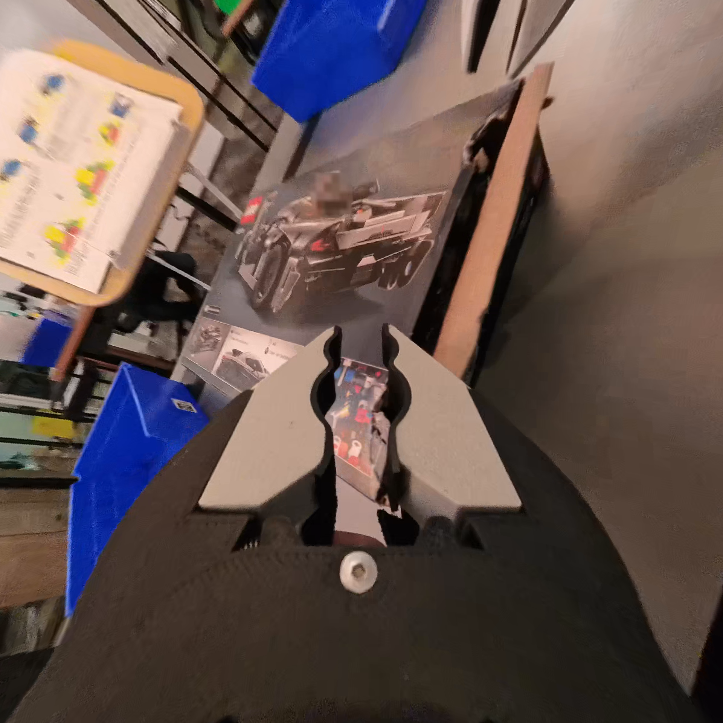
Need to know if the instruction sheet seen at x=78, y=164 is further from the camera than the box seen at x=332, y=250.
[1] No [2] Yes
[2]
Say the depth of the spot at x=518, y=34.
[1] 2.3 inches [2] 4.9 inches [3] 10.4 inches
[2]
Work out how far the spot at x=286, y=90 is from the camera's viewpoint.
[1] 41.5 inches [2] 20.7 inches [3] 10.4 inches
[2]
How far from the camera would you say the spot at x=66, y=29 is?
[1] 117.9 inches [2] 15.2 inches [3] 59.6 inches [4] 30.1 inches
[1]
Looking at this photo, is the spot at x=109, y=684 or the spot at x=252, y=508 farther from where the picture was taken?
[1] the spot at x=252, y=508 [2] the spot at x=109, y=684
[1]
If you measured from the camera, how much farther would the spot at x=60, y=583 be than the spot at x=542, y=221?
[1] 130.4 inches [2] 87.2 inches
[2]
